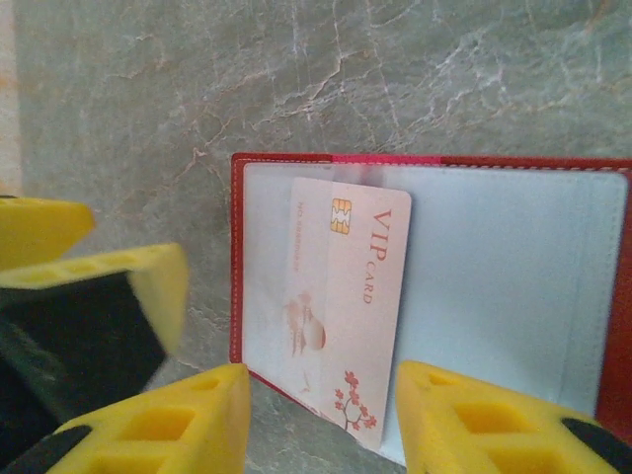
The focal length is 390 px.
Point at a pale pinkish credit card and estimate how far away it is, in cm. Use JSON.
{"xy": [348, 227], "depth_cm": 13.7}
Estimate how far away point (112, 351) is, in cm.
11.6
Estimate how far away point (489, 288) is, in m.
0.108
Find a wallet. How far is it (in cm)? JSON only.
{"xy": [481, 267], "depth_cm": 10.9}
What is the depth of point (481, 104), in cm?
10.8
